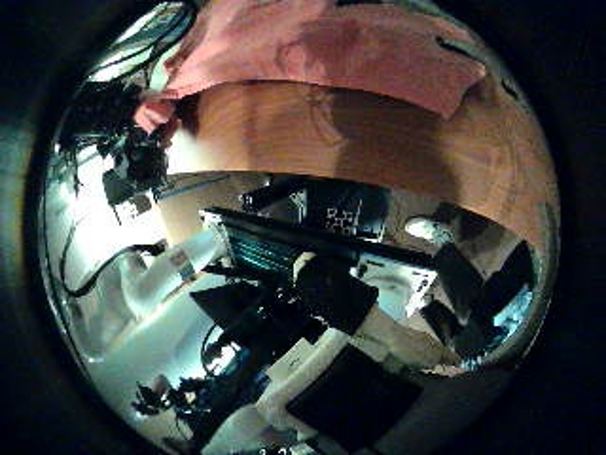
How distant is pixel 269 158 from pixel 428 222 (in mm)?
880

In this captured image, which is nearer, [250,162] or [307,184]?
[250,162]

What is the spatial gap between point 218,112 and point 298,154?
0.158 metres

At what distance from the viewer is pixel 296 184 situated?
587 millimetres

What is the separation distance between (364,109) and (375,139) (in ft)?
0.095

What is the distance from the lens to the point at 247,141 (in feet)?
0.545

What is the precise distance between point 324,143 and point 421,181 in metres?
0.096

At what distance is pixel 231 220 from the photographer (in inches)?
13.76

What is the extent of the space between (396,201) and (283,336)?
33.74 inches

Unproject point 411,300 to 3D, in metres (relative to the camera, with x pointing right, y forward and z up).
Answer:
(0.198, 0.186, -0.133)

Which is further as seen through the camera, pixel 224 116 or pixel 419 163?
pixel 224 116

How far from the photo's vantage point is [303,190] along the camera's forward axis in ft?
2.148

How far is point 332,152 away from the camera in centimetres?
12.7

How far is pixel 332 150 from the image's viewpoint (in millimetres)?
126

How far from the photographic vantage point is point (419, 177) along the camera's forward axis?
97 millimetres

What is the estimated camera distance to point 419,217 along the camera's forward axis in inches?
25.80

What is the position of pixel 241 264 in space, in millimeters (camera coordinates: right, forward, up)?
(-178, 423, -128)

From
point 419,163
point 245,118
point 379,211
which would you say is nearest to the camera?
point 419,163

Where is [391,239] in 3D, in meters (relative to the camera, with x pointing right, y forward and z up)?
(0.608, 0.832, -0.104)

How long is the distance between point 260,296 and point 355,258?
21.7 cm

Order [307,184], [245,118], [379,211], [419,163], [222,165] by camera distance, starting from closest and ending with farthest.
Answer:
[419,163], [245,118], [222,165], [379,211], [307,184]

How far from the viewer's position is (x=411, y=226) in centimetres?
68.4

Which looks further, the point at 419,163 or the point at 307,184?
the point at 307,184
